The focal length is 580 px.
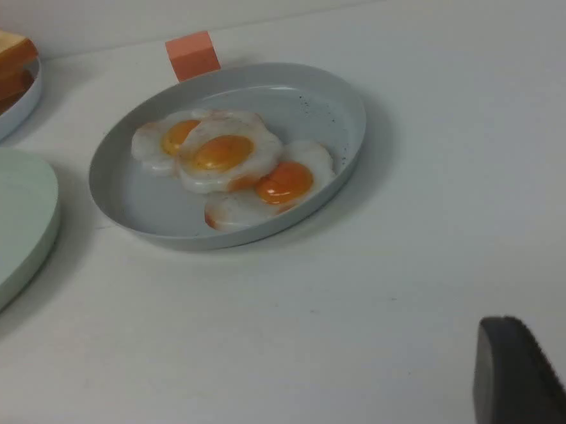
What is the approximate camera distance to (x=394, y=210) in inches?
12.92

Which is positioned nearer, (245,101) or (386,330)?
(386,330)

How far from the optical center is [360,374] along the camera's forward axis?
25.8 cm

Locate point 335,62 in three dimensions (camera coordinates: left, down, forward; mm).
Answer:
(-42, -121, 467)

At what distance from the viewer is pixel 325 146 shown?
0.38 m

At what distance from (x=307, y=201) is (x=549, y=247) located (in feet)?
0.43

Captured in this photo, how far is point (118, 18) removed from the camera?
0.57 meters

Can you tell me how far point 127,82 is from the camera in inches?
20.42

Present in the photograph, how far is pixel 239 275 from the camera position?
31.9 cm

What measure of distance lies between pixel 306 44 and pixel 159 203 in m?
0.21

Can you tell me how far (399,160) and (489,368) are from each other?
0.909 feet

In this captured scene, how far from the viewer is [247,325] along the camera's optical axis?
0.964ft

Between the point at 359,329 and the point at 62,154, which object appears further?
the point at 62,154

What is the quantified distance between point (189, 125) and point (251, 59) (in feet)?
0.36

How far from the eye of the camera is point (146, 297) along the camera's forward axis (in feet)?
1.06

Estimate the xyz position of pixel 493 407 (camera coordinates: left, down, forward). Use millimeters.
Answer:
(-31, 29, 83)

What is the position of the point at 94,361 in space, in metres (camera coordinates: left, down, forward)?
(0.094, 0.075, 0.300)

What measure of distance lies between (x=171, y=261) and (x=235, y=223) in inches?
1.67

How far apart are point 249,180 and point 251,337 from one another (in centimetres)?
10.4

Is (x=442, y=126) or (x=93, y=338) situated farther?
(x=442, y=126)

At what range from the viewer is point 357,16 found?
0.52m

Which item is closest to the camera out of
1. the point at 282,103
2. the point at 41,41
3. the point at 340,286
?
the point at 340,286

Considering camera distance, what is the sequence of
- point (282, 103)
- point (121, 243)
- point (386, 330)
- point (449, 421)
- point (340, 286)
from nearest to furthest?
point (449, 421), point (386, 330), point (340, 286), point (121, 243), point (282, 103)
